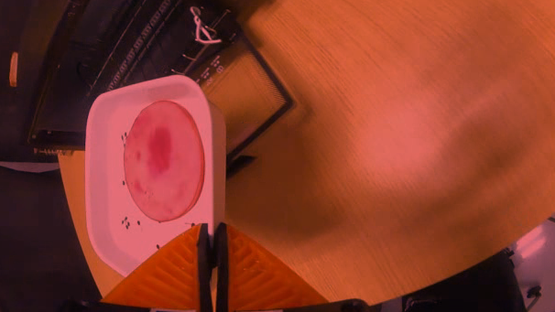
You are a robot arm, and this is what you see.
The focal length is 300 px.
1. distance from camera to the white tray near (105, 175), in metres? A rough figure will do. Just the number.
0.21
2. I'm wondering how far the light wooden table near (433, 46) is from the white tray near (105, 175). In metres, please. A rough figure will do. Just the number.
0.30
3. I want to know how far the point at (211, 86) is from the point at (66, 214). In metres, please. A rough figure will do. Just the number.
0.70
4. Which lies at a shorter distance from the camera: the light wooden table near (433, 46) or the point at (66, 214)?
light wooden table near (433, 46)
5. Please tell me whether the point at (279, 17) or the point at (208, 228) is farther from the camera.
point at (279, 17)
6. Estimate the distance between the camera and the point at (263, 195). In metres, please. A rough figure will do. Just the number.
0.30
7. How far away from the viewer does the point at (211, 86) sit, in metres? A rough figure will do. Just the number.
0.34
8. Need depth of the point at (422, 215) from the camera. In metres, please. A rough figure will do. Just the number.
0.21
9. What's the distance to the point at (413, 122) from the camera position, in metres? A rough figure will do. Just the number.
0.22
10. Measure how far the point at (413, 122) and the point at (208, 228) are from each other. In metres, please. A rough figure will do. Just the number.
0.17
